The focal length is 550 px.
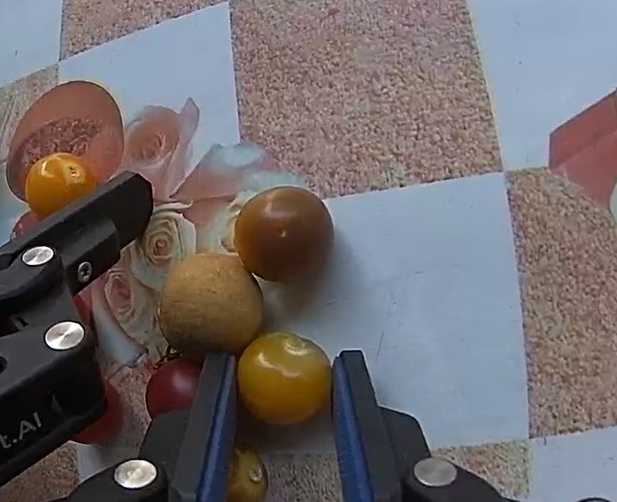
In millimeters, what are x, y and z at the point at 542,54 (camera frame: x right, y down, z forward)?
(59, -48, 121)

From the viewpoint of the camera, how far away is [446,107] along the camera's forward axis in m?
0.128

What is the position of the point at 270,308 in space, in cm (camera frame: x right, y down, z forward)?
(-1.0, 1.5, 13.8)

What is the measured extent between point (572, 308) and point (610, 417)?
0.028 m

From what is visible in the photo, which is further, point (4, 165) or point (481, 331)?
point (4, 165)

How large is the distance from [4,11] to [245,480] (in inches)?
7.63

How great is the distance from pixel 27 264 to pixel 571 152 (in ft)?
0.406

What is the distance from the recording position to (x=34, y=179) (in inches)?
5.63

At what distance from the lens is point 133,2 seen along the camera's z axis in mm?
159

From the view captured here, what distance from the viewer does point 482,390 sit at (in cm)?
12.1

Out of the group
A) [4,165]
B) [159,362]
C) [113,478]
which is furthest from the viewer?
[4,165]

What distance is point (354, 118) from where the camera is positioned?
135 millimetres

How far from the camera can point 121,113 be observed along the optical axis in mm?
156

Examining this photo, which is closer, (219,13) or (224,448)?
(224,448)

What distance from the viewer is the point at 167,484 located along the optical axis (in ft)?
0.253

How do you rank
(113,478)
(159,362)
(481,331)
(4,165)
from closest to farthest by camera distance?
(113,478) → (481,331) → (159,362) → (4,165)

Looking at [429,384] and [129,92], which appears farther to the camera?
[129,92]

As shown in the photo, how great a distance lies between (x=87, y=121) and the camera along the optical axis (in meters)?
0.160

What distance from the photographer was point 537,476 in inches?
4.54

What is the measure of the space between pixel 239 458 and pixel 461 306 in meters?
0.064

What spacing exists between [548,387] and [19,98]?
190 mm

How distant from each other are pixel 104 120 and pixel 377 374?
0.361 feet

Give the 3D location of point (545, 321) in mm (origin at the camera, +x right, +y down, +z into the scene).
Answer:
(55, 16, 118)
